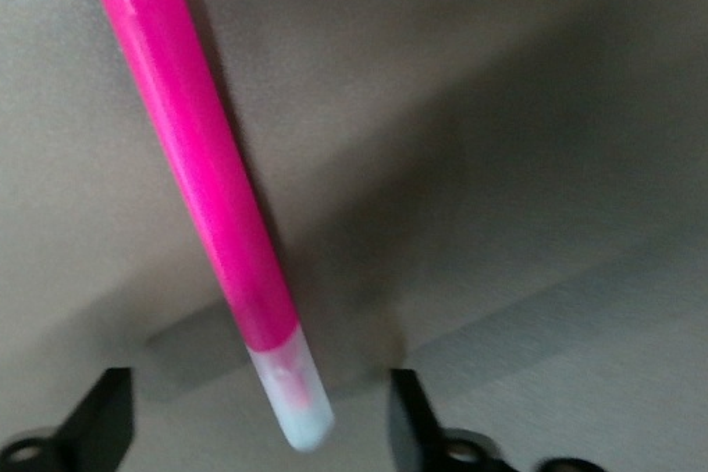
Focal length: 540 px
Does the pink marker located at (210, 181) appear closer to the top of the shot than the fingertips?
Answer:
Yes.
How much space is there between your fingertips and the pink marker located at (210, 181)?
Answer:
The pink marker located at (210, 181) sits 7.9 centimeters from the gripper's fingertips.
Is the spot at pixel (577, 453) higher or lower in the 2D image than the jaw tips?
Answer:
The spot at pixel (577, 453) is lower in the 2D image.
